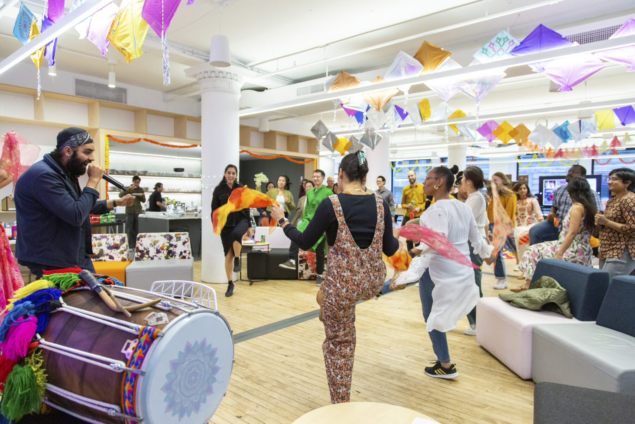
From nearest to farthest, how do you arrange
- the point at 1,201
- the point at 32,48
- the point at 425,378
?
the point at 425,378 < the point at 32,48 < the point at 1,201

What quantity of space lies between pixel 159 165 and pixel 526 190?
9043 mm

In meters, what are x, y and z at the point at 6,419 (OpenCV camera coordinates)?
(-1.03, 0.68, 1.29)

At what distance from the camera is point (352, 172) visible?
6.94ft

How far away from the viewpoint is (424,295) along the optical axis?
299 cm

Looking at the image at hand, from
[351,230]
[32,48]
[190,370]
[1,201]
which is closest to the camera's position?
[190,370]

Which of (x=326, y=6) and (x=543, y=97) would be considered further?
(x=543, y=97)

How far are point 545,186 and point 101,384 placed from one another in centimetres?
1994

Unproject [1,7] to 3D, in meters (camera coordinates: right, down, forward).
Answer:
(-3.92, -2.53, 4.83)

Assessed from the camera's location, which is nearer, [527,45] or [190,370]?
[190,370]

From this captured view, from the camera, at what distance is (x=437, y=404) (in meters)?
2.52

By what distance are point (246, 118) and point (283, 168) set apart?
3.43 m

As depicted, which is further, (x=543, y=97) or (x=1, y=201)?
(x=543, y=97)

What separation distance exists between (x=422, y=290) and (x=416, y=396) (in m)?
0.76

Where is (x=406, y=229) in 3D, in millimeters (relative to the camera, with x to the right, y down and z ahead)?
(593, 114, 2602)

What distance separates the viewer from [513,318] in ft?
9.86

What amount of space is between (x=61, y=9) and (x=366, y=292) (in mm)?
3583

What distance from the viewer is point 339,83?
5.69 metres

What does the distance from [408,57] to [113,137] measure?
6957mm

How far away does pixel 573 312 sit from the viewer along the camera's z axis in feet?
9.82

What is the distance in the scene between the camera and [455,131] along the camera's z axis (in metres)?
12.5

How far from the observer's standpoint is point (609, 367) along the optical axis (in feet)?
6.93

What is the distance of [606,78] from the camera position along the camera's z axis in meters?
7.89
